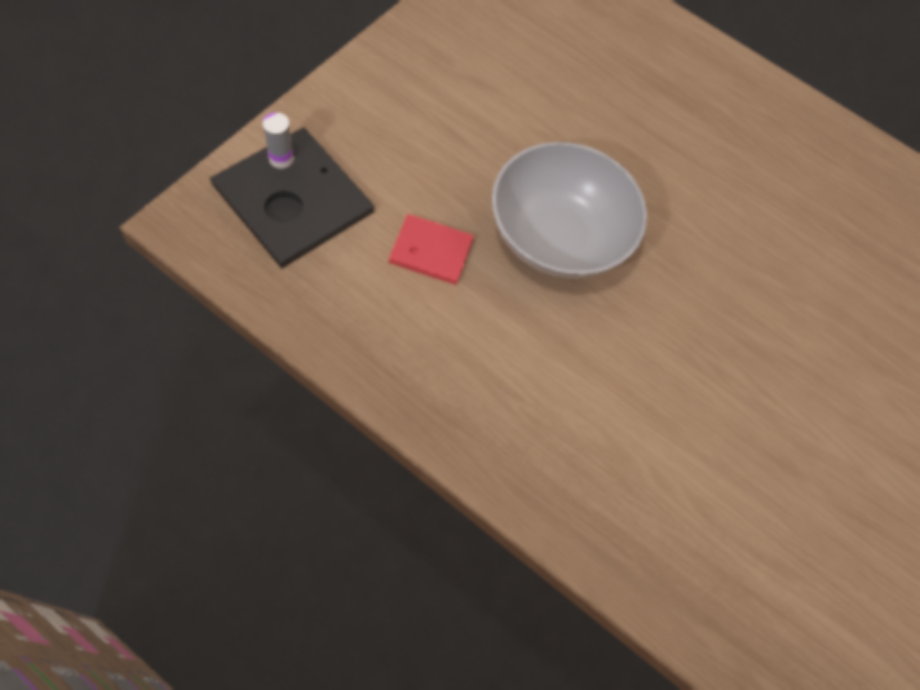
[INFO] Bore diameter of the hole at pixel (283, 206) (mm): 35
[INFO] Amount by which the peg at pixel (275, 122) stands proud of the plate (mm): 50
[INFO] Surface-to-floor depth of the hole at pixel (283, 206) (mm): 10
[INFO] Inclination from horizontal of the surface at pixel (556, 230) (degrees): 0
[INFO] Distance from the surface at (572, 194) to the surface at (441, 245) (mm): 145
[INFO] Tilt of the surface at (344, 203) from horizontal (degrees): 0
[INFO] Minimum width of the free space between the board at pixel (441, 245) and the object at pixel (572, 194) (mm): 27
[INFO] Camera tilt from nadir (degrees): 25
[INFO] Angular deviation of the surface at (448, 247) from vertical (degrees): 90
